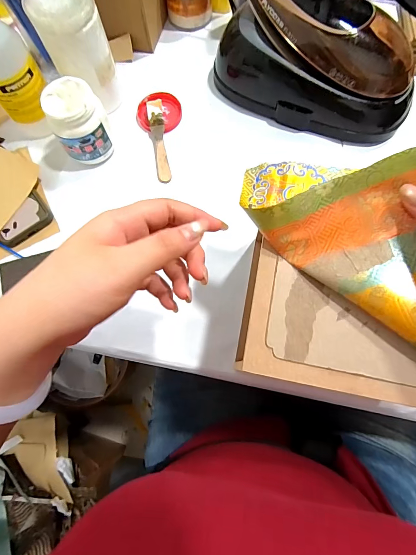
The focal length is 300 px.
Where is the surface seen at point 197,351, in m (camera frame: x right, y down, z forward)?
(-0.014, 0.096, 0.389)

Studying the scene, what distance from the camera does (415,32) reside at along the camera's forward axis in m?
0.467

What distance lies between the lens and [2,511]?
0.647 meters

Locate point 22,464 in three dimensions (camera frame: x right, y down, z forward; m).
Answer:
(-0.400, 0.404, 0.652)

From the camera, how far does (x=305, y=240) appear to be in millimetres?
253

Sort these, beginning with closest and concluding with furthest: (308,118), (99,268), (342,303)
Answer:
(99,268) → (342,303) → (308,118)

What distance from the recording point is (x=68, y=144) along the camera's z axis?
0.422m

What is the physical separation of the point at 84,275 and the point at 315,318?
180mm

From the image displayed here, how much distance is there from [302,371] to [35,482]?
0.716 m

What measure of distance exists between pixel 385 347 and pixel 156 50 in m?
0.590

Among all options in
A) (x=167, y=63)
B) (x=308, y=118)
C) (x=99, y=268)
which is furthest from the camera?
(x=167, y=63)

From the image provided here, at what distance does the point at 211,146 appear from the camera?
0.479 m

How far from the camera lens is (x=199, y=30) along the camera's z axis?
549 mm

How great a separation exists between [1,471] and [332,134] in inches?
37.05

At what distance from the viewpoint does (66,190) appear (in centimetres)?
45.8

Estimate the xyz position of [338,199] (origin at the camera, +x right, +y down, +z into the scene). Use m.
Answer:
(0.104, -0.062, 0.240)

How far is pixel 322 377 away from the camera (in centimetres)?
23.9

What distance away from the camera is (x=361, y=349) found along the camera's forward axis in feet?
0.786

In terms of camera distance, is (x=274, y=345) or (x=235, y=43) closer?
(x=274, y=345)

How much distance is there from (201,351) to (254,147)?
0.324m

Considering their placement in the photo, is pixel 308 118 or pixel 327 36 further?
pixel 308 118

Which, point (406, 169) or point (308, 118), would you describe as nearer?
point (406, 169)

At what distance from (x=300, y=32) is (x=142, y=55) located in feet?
0.931
